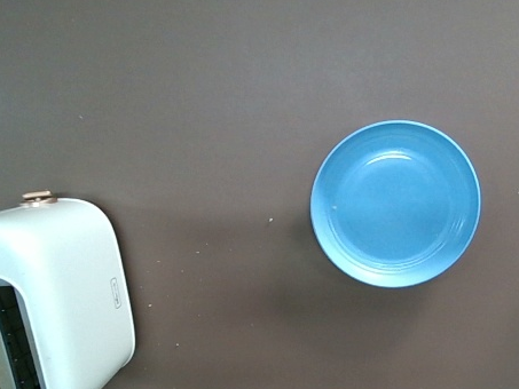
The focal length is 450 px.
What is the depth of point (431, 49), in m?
0.50
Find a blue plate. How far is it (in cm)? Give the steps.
Pixel: (394, 206)
Endpoints: (335, 264), (455, 144)
Apparent size = √((455 − 335)² + (264 − 144)²) = 170 px
Real size ≈ 19.6 cm
Depth = focal length × real size / apparent size = 450 × 19.6 / 170 = 51.9 cm
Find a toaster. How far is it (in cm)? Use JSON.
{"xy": [38, 266], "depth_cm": 41.1}
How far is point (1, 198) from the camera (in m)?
0.56
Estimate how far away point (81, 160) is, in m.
0.54
